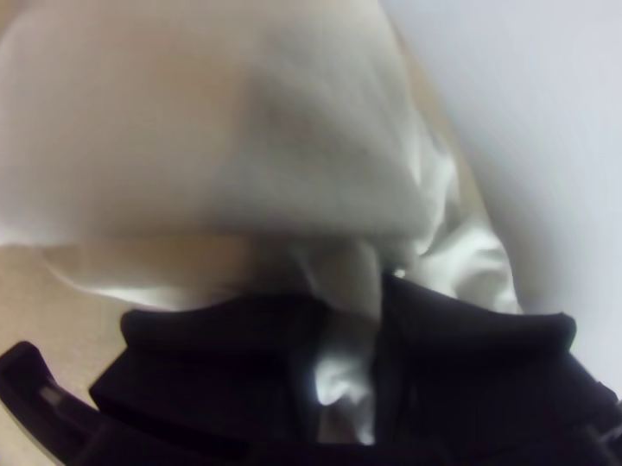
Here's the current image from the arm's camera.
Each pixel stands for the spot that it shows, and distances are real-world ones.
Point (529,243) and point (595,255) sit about 10.7 cm from each other.
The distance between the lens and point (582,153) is 22.8 cm.
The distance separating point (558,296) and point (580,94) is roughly 30.8 cm.
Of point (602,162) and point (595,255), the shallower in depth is point (602,162).
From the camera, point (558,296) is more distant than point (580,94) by 14.1 cm.
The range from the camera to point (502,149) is 30.8 cm.
